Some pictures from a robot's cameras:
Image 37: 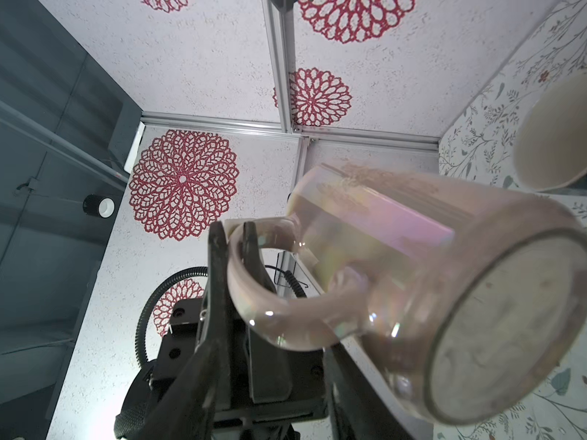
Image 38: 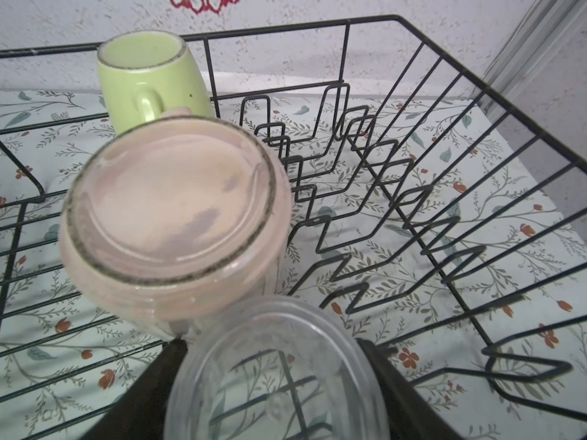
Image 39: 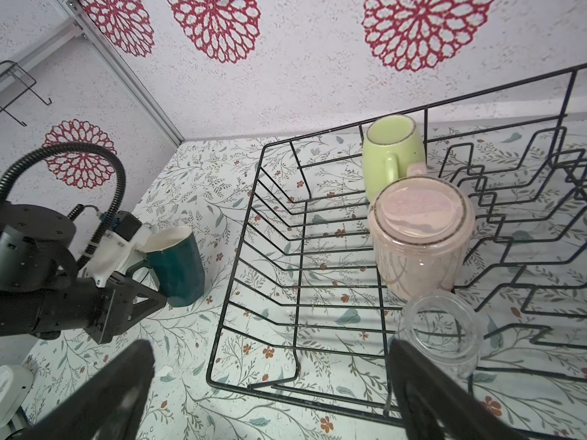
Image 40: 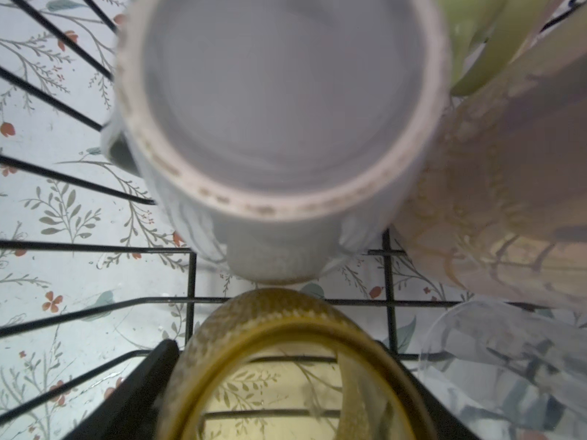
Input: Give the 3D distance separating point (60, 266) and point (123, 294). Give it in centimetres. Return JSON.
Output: {"estimate_cm": 4.5}
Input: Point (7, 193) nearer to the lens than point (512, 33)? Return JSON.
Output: {"estimate": false}
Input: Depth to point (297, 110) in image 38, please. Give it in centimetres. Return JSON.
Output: {"estimate_cm": 35.1}
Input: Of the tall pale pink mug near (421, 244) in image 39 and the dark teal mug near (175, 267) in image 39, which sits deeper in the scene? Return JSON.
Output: {"estimate": "dark teal mug"}
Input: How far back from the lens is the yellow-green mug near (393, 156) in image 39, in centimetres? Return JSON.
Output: {"estimate_cm": 30.6}
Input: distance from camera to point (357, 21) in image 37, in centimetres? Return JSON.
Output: {"estimate_cm": 46.0}
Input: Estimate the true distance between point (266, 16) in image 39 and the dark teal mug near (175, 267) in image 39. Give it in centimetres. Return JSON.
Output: {"estimate_cm": 45.2}
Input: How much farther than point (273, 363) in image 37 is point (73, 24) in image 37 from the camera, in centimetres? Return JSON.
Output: {"estimate_cm": 41.0}
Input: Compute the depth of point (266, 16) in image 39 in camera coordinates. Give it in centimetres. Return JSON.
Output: {"estimate_cm": 44.8}
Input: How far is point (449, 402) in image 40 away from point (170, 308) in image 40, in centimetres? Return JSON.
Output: {"estimate_cm": 15.0}
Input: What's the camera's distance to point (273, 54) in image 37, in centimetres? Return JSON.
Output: {"estimate_cm": 50.8}
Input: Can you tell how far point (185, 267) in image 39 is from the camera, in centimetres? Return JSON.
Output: {"estimate_cm": 37.4}
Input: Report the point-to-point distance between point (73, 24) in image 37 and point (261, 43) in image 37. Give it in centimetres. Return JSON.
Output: {"estimate_cm": 45.9}
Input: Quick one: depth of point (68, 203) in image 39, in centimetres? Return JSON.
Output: {"estimate_cm": 59.8}
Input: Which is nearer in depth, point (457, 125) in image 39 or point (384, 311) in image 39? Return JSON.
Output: {"estimate": "point (384, 311) in image 39"}
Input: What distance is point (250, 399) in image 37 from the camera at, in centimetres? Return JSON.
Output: {"estimate_cm": 12.2}
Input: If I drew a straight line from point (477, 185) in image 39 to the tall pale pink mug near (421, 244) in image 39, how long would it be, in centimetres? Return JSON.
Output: {"estimate_cm": 23.4}
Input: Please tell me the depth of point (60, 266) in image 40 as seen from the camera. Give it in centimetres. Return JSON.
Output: {"estimate_cm": 14.6}
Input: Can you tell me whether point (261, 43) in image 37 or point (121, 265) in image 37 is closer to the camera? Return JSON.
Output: {"estimate": "point (261, 43) in image 37"}
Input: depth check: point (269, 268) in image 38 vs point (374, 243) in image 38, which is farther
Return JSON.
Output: {"estimate": "point (374, 243) in image 38"}
